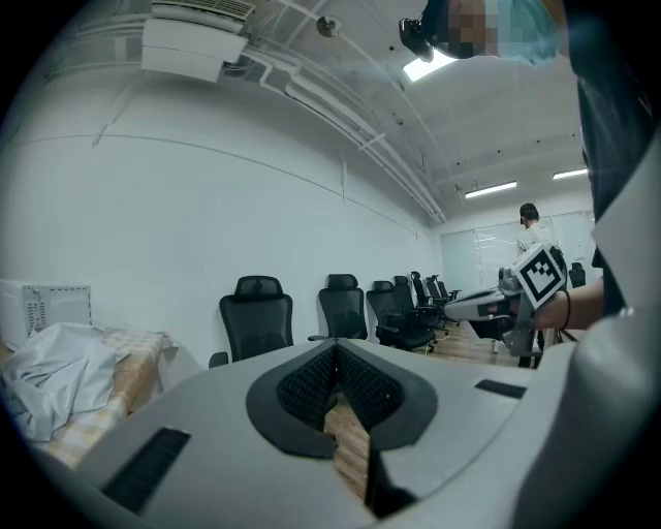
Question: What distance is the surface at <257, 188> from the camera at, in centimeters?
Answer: Approx. 117.9 cm

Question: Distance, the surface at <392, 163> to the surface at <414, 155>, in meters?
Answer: Approx. 1.076 m

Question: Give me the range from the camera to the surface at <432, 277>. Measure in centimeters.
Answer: Approx. 346.5 cm

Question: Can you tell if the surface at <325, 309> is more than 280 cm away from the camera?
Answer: No

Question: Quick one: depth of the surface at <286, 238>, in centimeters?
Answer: Approx. 132.2 cm

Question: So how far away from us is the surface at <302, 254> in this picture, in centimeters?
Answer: Approx. 140.8 cm

